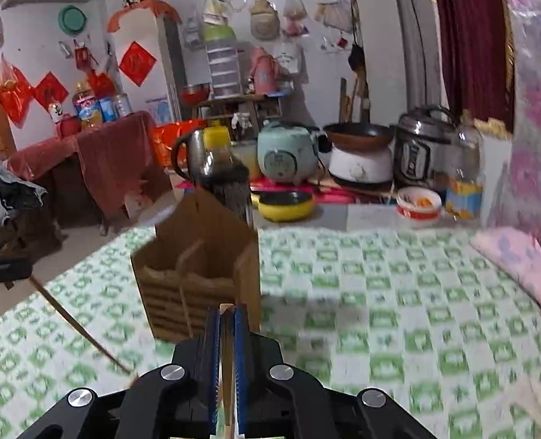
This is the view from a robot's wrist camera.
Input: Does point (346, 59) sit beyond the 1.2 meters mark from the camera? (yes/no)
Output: yes
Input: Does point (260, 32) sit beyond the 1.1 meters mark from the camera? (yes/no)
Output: yes
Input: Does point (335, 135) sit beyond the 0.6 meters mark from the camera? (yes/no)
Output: yes
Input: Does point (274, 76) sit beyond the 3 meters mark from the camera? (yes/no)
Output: no
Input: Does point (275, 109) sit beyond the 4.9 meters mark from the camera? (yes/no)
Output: no
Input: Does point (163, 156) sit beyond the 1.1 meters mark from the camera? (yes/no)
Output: yes
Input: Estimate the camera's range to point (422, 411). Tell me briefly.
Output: 0.24 meters or so.
